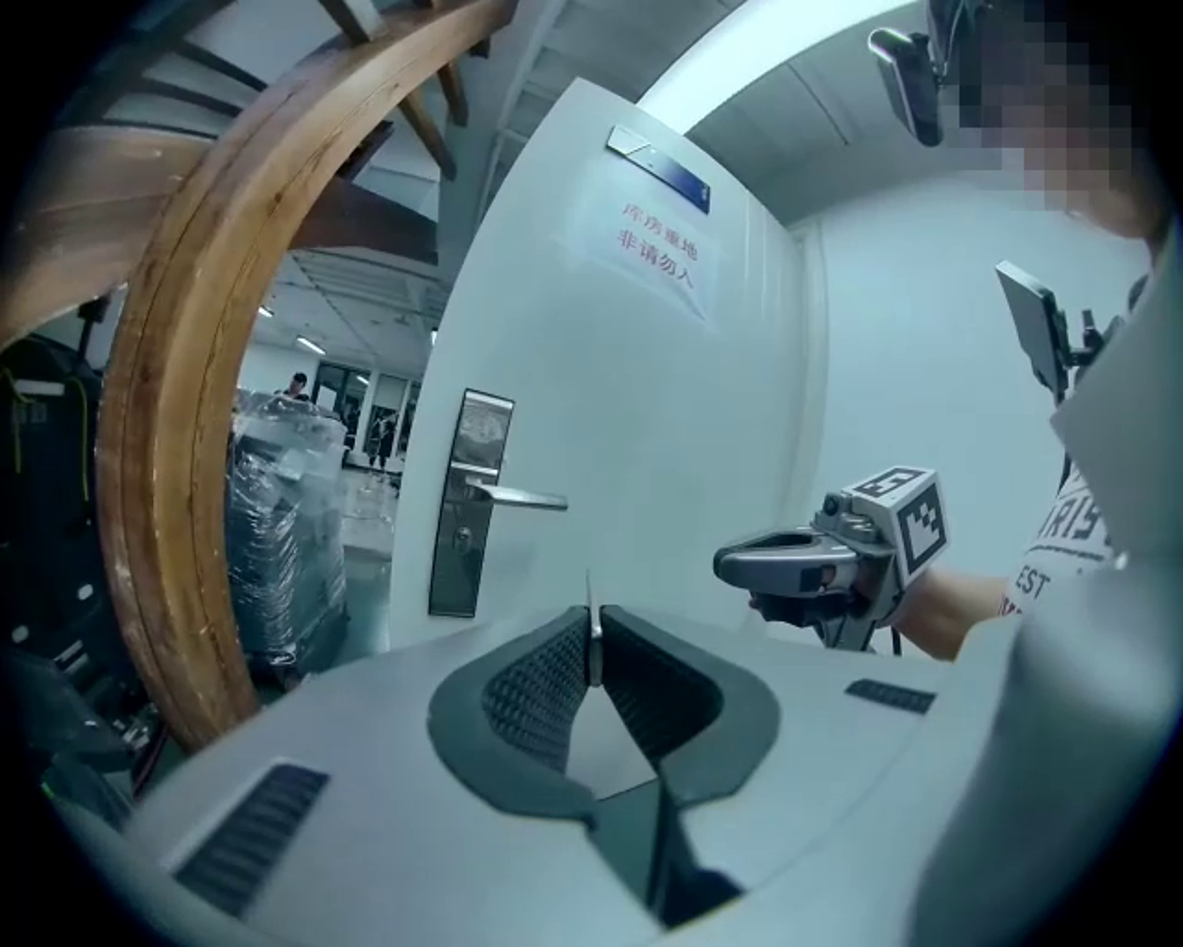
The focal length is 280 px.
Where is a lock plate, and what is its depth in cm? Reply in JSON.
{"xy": [459, 537], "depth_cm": 37.4}
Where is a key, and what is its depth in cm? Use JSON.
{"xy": [594, 639], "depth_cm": 9.6}
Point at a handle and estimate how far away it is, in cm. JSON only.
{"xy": [518, 494], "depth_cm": 34.4}
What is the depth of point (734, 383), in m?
0.583
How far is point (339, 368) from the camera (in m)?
3.127
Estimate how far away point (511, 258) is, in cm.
35.9
